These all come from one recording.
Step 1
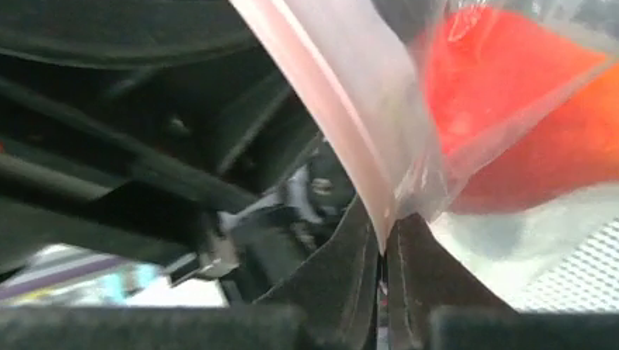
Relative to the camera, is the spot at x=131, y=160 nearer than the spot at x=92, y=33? no
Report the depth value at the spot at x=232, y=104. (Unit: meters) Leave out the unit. 0.161
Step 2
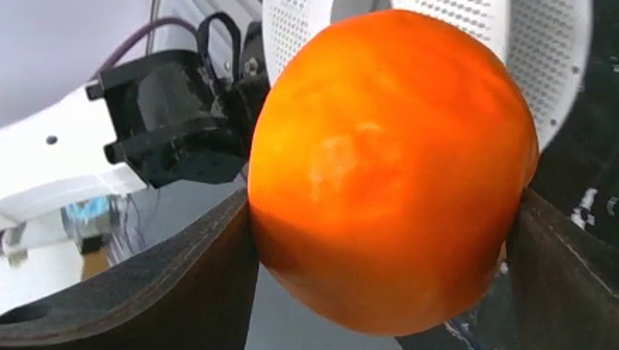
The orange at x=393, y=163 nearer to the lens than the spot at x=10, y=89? yes
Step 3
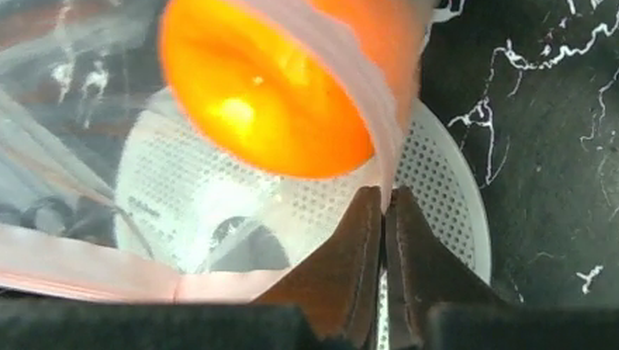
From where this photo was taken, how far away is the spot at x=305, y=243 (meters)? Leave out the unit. 0.278
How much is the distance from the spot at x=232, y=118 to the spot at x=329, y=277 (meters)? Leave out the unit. 0.100
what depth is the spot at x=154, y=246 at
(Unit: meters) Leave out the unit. 0.348
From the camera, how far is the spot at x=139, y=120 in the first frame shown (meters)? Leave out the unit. 0.142
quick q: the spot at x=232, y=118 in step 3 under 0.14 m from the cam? no
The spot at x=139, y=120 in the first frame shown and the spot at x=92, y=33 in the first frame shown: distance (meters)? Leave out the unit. 0.027
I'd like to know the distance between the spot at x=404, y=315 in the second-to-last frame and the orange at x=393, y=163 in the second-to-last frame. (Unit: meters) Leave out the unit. 0.036
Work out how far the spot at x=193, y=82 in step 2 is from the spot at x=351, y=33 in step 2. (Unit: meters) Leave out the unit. 0.291
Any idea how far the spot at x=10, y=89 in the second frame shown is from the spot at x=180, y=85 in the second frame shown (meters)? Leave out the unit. 0.402
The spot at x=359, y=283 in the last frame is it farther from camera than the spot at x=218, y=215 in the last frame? no
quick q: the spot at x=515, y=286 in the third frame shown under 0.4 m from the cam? yes
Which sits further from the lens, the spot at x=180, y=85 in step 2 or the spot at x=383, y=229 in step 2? spot at x=180, y=85 in step 2
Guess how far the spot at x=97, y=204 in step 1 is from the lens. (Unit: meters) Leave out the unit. 0.146
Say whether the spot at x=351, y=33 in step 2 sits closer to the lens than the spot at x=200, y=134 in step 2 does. yes
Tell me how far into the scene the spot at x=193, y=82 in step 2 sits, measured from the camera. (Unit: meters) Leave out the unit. 0.406
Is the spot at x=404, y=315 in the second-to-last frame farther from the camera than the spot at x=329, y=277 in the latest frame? yes
